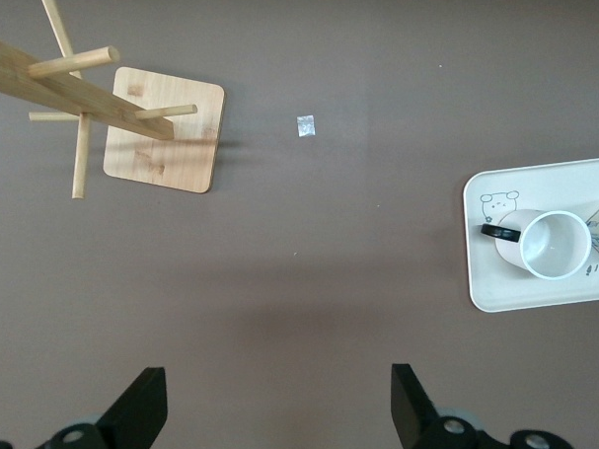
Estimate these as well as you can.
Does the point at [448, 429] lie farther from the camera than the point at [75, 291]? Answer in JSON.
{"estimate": false}
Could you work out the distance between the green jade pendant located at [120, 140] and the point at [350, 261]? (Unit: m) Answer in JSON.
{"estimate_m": null}
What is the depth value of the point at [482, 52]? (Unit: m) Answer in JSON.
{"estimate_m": 0.558}
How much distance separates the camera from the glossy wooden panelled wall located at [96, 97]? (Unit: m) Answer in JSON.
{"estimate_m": null}
